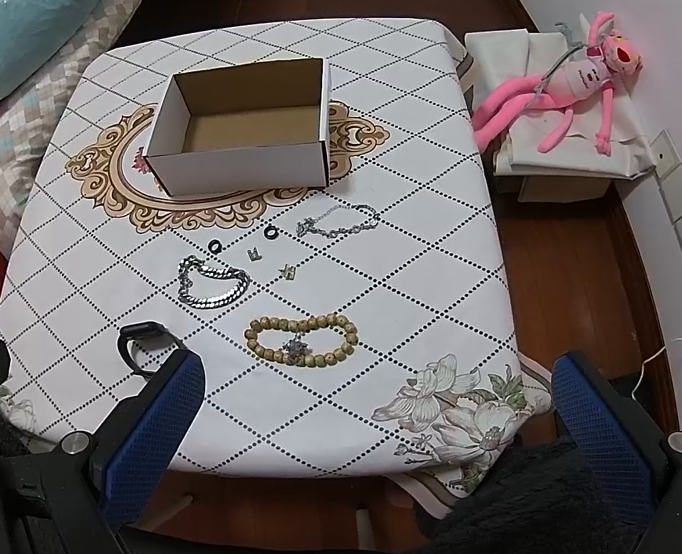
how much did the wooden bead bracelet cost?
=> can't tell from the photo
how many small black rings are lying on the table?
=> there are two small black rings on the table.
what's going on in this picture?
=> a table with a patterned cloth has an open box and some jewelry laid out on it, with a pink plush toy off to the side.
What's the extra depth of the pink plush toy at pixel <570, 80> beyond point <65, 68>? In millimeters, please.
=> 180mm.
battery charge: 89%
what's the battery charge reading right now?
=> the battery charge is at 89%.
